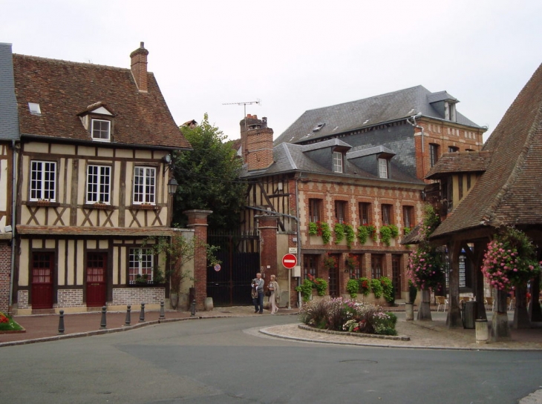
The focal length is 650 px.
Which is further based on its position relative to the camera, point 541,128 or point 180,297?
point 180,297

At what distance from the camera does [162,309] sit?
1938cm

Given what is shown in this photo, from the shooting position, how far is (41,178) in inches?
859

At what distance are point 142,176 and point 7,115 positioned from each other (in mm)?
4918

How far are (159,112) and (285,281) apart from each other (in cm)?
835

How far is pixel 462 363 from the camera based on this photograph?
10.6 meters

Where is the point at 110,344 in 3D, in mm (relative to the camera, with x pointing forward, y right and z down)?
(13516, -3304, 2944)

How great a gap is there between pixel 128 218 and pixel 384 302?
42.3 ft

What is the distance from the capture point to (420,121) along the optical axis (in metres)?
33.1

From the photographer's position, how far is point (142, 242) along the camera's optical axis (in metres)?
23.0

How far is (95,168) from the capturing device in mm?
22797

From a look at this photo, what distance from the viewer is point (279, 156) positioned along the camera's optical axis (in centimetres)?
2925

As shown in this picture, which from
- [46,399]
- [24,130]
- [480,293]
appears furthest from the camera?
[24,130]

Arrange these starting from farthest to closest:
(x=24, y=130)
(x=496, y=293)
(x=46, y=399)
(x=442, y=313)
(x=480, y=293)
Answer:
1. (x=442, y=313)
2. (x=24, y=130)
3. (x=480, y=293)
4. (x=496, y=293)
5. (x=46, y=399)

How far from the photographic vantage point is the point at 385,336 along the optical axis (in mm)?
14695

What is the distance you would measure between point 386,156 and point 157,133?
11.9 metres

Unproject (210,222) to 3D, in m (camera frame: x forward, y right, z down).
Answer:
(28.86, -2.67, 0.92)

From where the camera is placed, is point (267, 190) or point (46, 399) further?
point (267, 190)

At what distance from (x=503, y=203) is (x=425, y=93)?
73.1ft

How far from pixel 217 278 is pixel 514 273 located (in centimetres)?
1374

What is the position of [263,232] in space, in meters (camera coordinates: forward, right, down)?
(25.95, -0.28, 1.21)

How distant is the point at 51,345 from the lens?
536 inches
